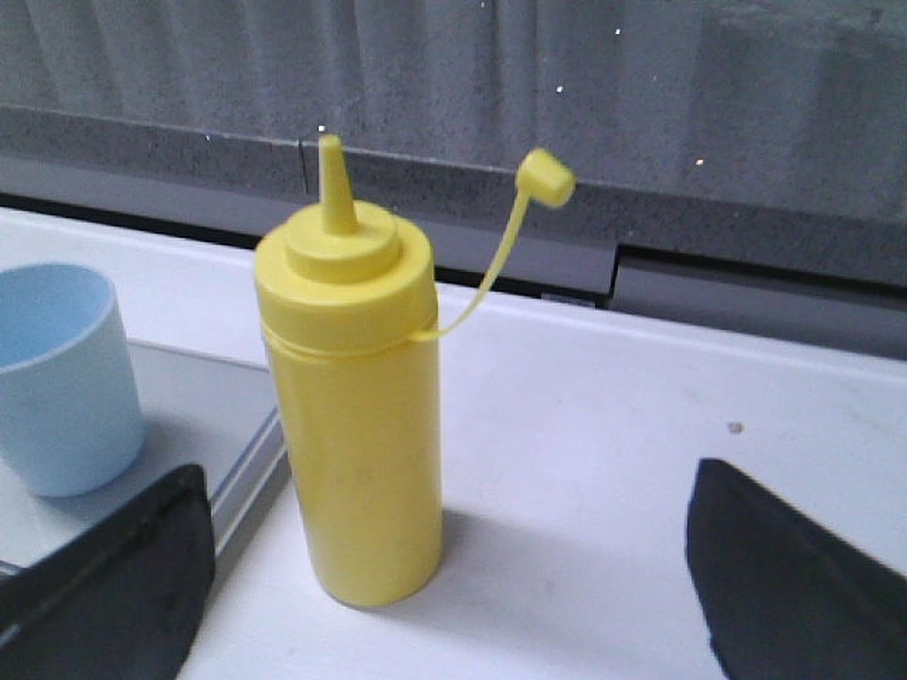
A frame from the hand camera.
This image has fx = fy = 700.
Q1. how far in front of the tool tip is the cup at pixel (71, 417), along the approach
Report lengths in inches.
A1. 6.1

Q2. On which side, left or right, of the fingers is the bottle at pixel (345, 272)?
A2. left

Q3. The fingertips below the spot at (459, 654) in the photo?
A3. no

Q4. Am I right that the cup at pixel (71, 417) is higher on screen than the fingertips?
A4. yes

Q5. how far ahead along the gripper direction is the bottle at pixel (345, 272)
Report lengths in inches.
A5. 4.4

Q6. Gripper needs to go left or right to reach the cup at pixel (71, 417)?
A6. left

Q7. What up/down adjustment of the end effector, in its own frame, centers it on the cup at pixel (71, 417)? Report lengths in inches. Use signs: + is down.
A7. 2.6

